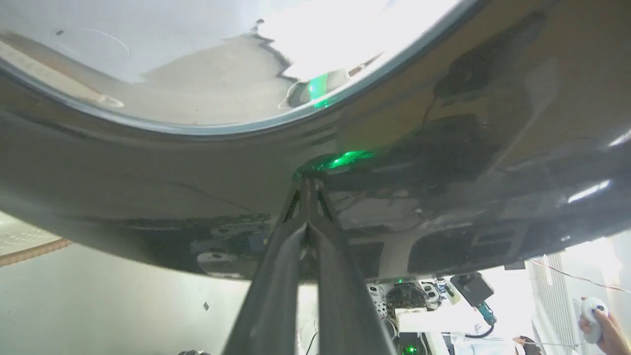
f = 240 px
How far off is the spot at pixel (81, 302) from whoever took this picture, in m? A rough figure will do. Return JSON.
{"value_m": 0.39}
